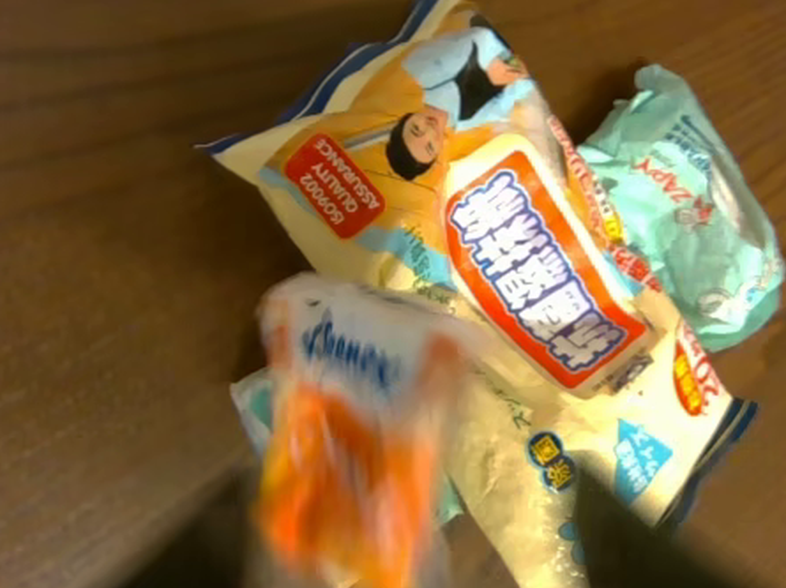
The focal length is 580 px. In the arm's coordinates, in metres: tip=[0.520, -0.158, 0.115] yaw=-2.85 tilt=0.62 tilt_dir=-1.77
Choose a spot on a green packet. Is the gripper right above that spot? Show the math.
Green packet: pixel (657, 156)
Where the gripper would land: (290, 430)
Offset right in the image ≈ 0.152 m
Offset up in the image ≈ 0.115 m
Image right, in the arm's axes = (cos(yaw), sin(yaw)) = (cos(-2.85), sin(-2.85)) = (-0.958, -0.287)
Image up, in the arm's axes = (-sin(yaw), cos(yaw)) = (0.287, -0.958)
Move = offset right × image right + offset up × image up = 0.152 × (-0.958, -0.287) + 0.115 × (0.287, -0.958) = (-0.113, -0.154) m
Target = tip + move = (0.520, -0.158) + (-0.113, -0.154) = (0.407, -0.312) m
Distance to move = √((-0.113)² + (-0.154)²) = 0.191 m
Lined up (within 0.02 m)? 0.191 ≥ 0.02, so no
